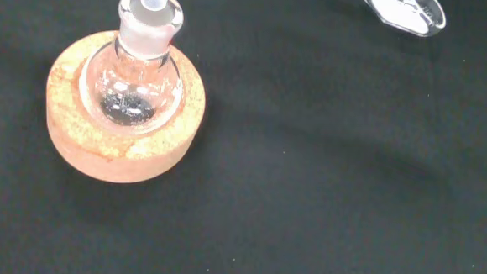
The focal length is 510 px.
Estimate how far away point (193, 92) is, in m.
0.278
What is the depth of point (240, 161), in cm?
29.9
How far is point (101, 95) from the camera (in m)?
0.250
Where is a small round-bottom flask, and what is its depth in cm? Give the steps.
Location: (130, 81)
Endpoints: (97, 50), (179, 77)
Apparent size = sqrt((179 - 97)^2 + (77 - 50)^2) = 86 px
Actual size ≈ 4.2 cm
Depth = focal length * actual size / apparent size = 510 * 4.2 / 86 = 24.9 cm
